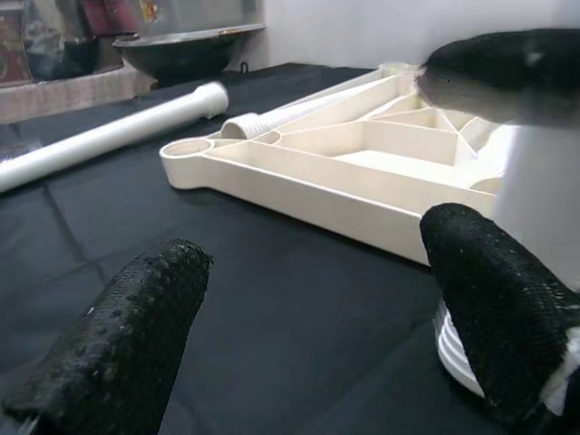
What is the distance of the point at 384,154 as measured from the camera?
40.2cm

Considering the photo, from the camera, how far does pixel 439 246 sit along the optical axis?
0.092 metres

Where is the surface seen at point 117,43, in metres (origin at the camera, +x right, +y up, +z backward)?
(-0.446, 0.435, -0.935)

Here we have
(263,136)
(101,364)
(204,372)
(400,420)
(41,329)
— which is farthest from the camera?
(263,136)

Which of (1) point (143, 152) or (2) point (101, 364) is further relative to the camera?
(1) point (143, 152)

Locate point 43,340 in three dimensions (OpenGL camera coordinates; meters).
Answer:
(-0.142, -0.073, -0.209)

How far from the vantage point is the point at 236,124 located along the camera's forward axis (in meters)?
0.384

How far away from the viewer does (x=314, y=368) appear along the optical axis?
181 millimetres

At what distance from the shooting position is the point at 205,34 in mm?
905

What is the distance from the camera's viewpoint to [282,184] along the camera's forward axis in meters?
0.301

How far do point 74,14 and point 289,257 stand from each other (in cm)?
118.6

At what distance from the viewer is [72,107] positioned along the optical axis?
1.076m

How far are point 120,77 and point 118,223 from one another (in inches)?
39.41

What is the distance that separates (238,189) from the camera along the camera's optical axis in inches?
13.31

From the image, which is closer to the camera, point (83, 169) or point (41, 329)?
point (41, 329)

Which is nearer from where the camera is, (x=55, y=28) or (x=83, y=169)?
(x=83, y=169)

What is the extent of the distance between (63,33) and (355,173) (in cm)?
112.2

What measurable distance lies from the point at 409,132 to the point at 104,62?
113.0 centimetres

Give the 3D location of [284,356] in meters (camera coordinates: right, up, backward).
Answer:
(-0.004, -0.074, -0.189)

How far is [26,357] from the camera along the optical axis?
198 millimetres

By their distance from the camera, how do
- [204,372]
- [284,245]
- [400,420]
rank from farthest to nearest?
[284,245] → [204,372] → [400,420]

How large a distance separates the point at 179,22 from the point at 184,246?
3.115 feet

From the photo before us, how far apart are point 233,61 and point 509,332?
1188 millimetres
